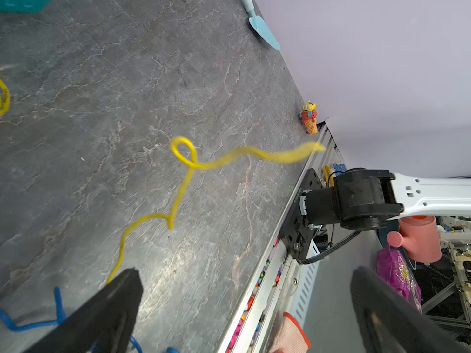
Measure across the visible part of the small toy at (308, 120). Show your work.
Actual span ~ 7.2 cm
Edge pixels: (308, 101), (308, 133)
Span in the image = 133 - 101 = 32 px
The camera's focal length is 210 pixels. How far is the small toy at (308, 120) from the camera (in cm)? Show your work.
Depth = focal length * actual span / span in the image = 210 * 7.2 / 32 = 47.2 cm
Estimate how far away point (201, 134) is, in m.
0.28
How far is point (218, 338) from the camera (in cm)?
22.8
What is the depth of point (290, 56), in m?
0.57
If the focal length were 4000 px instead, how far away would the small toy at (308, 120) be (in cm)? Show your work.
Depth = focal length * actual span / span in the image = 4000 * 7.2 / 32 = 900.0 cm
